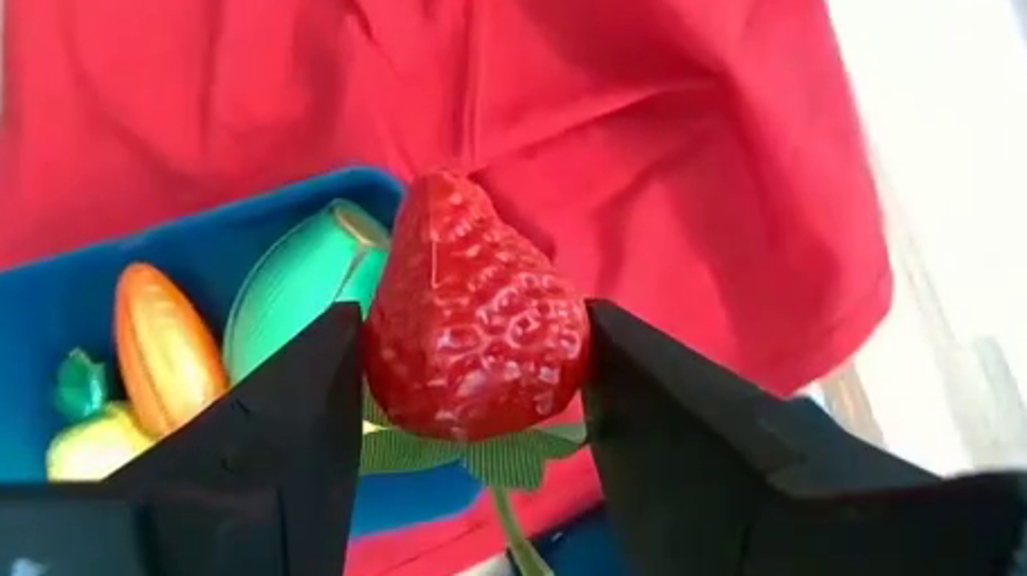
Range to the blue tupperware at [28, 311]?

31.2 cm.

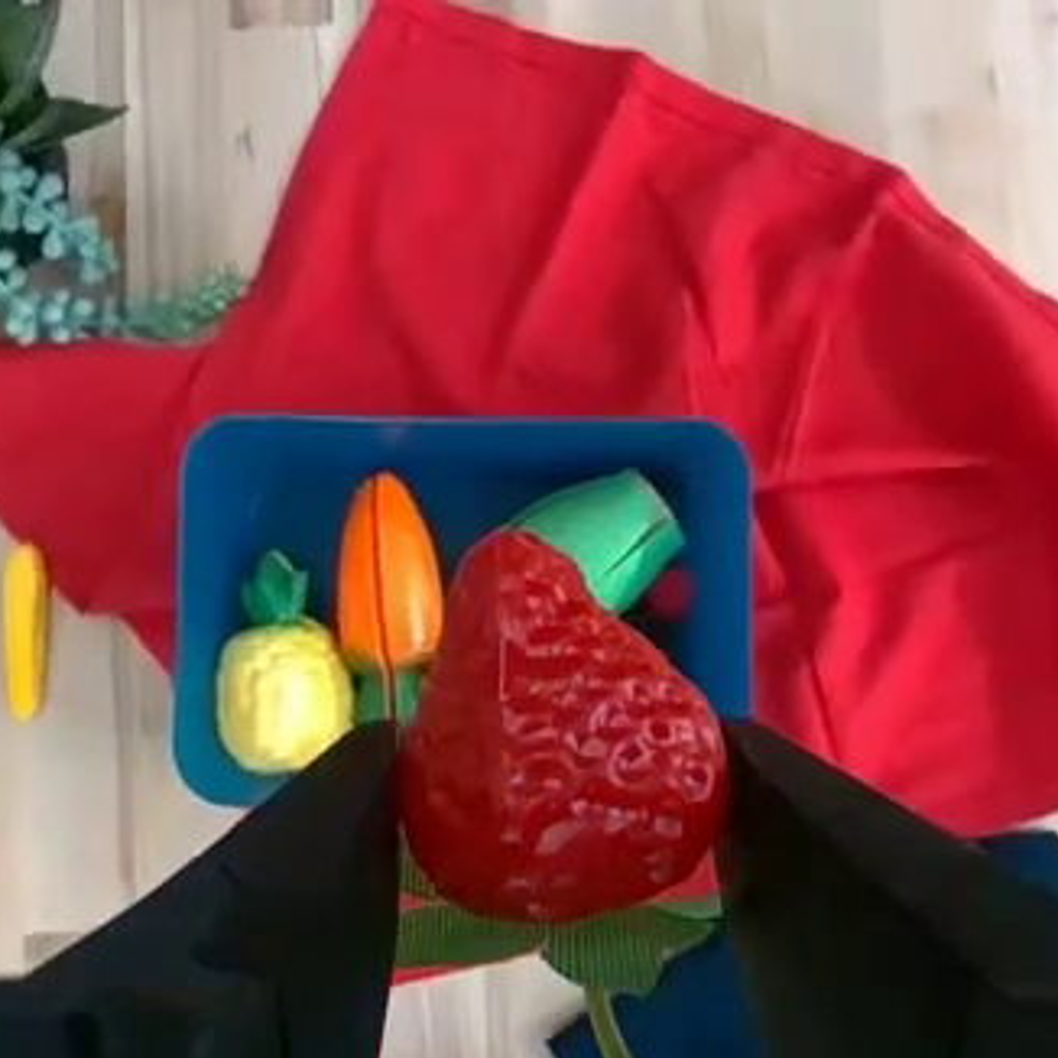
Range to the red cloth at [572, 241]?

41.4 cm.

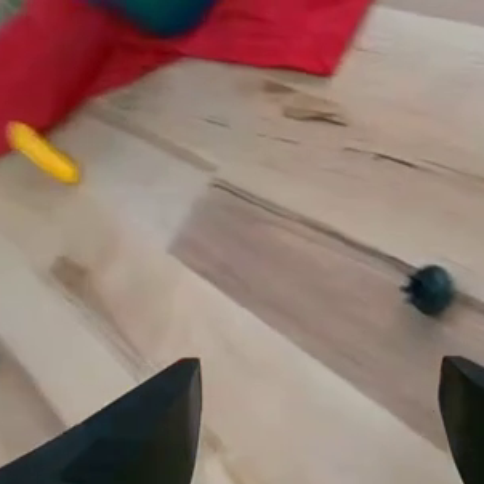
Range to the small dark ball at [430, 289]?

15.5 cm.

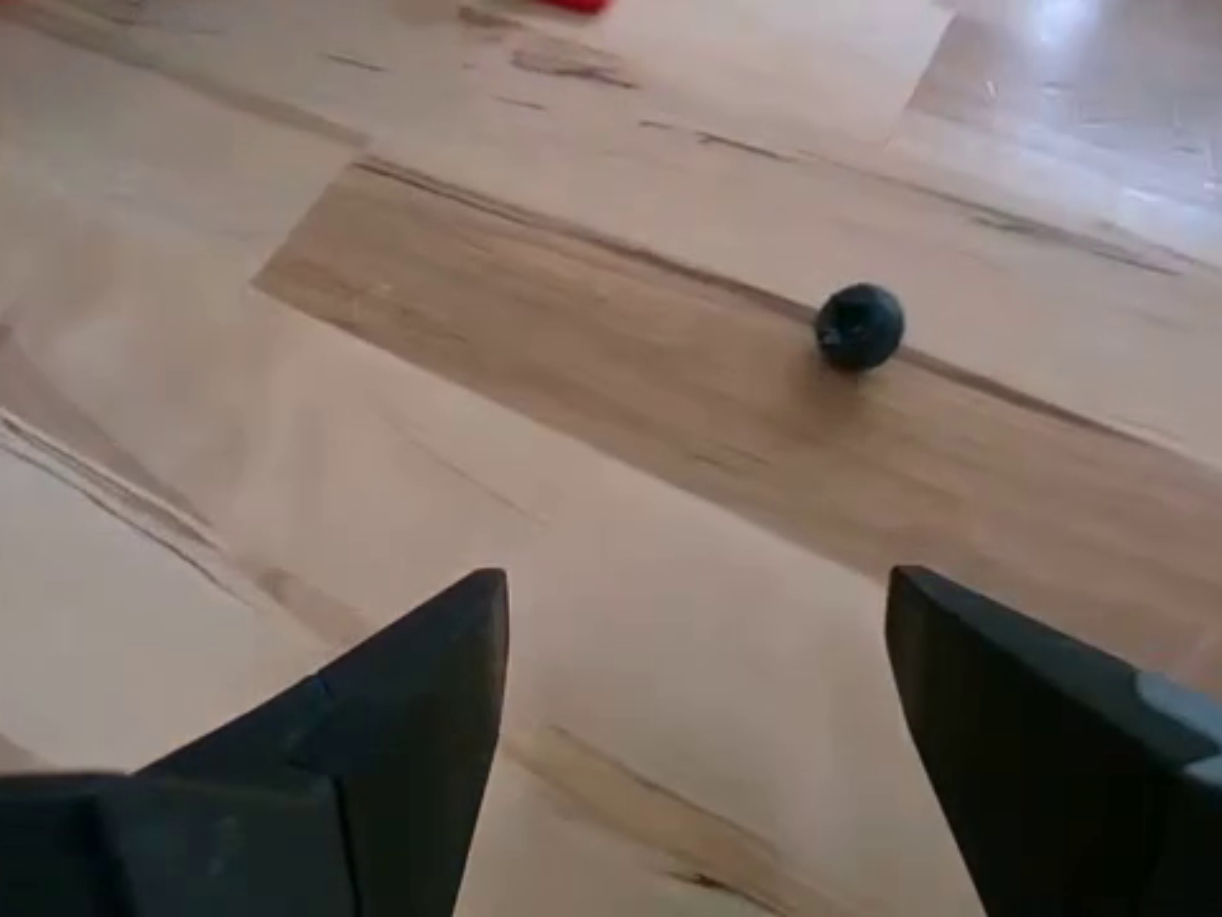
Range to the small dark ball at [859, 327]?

14.1 cm.

